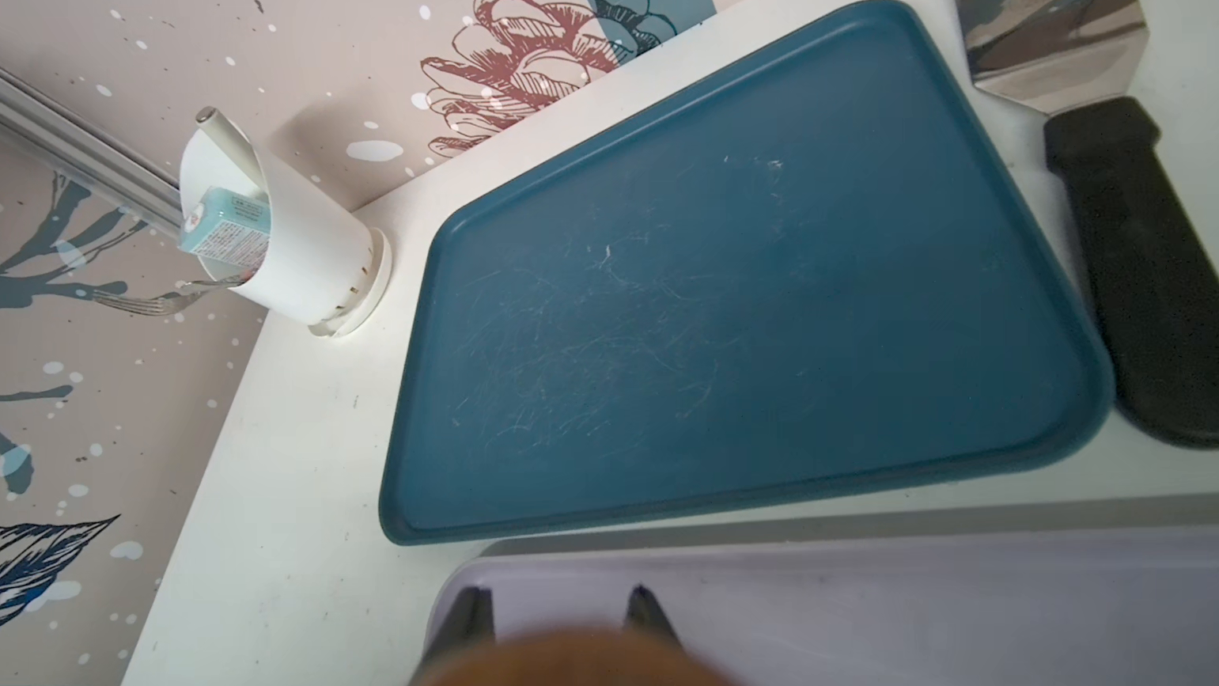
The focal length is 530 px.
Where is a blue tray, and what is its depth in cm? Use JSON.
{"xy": [762, 305], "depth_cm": 27.8}
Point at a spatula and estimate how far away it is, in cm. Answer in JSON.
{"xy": [1052, 22], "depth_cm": 26.0}
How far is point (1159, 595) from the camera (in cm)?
16.2
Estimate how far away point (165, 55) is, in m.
0.515
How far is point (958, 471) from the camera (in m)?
0.201
